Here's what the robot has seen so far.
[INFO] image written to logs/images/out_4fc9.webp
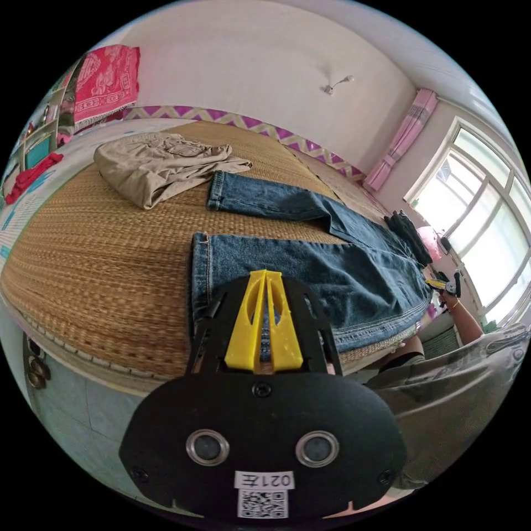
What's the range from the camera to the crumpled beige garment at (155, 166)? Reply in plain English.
I'd estimate 0.277 m.
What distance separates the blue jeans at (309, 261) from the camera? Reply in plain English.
Somewhere near 0.339 m.
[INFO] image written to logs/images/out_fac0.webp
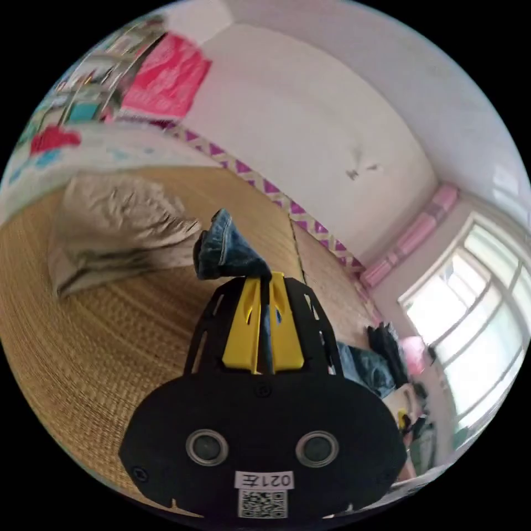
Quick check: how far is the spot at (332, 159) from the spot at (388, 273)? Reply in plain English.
2.312 m
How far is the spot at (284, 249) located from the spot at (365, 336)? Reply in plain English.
Estimated: 1.003 m.
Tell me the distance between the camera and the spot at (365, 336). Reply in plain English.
1.087 m.
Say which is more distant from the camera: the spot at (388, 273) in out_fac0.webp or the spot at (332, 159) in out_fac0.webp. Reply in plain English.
Farther: the spot at (388, 273) in out_fac0.webp
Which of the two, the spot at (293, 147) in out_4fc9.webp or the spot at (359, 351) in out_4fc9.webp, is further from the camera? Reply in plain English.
It would be the spot at (293, 147) in out_4fc9.webp.
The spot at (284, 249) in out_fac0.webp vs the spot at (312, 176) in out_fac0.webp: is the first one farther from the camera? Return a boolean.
False
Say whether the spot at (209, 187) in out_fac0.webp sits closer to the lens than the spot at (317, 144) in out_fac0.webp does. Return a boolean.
True
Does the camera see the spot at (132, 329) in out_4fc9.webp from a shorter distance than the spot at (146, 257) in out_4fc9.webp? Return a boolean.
True
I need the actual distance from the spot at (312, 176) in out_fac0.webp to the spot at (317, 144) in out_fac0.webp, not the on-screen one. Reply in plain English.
Approximately 0.562 m.
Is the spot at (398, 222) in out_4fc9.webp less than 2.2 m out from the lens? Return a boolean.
True
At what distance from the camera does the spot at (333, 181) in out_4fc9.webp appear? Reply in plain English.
The camera is 1.314 m from the spot at (333, 181) in out_4fc9.webp.
